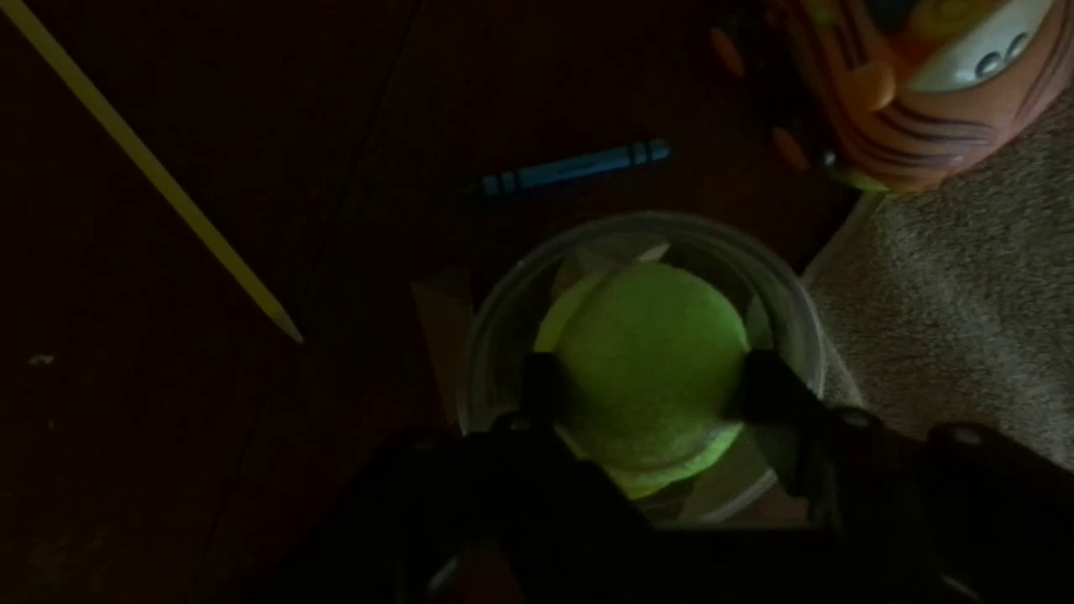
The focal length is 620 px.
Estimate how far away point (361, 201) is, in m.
0.249
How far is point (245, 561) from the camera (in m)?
0.311
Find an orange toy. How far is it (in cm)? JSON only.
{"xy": [930, 74], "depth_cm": 18.1}
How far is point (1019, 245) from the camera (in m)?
0.255
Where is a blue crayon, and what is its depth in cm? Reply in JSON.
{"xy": [617, 158], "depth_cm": 24.1}
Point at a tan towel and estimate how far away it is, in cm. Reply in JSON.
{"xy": [941, 278], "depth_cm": 25.8}
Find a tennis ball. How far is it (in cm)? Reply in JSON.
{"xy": [643, 330], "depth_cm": 15.3}
